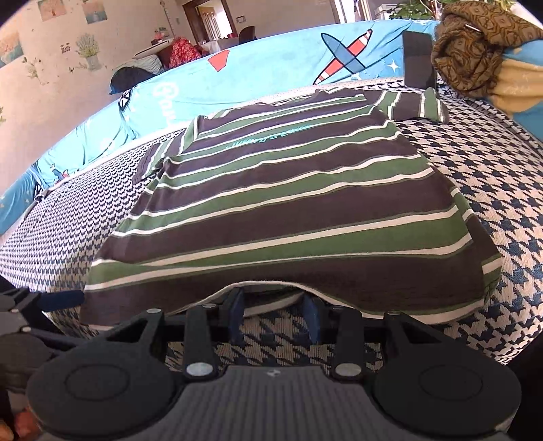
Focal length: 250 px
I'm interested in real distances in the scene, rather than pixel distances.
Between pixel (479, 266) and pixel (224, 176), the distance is 0.283 m.
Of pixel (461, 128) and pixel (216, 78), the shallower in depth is pixel (461, 128).
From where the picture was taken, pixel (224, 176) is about 0.305 m away.
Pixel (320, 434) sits 0.037 m from the camera.
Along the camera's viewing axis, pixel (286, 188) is 0.246 m out.
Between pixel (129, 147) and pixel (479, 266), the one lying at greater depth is pixel (129, 147).
